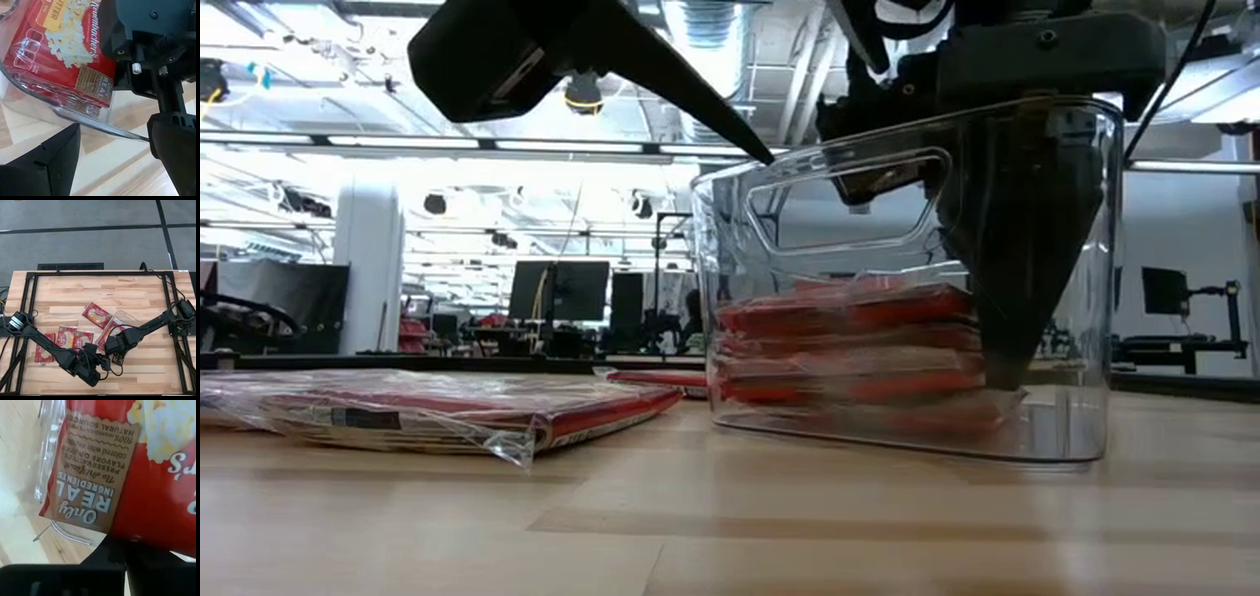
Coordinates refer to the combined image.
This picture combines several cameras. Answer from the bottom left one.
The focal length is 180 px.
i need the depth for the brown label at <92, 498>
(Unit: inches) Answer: 3.1 in
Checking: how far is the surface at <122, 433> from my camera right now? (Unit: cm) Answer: 6.9 cm
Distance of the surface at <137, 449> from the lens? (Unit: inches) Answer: 2.7 in
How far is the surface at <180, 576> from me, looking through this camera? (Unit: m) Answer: 0.037 m
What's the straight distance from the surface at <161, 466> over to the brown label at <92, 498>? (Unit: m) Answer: 0.032 m
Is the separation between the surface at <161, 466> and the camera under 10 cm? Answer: yep
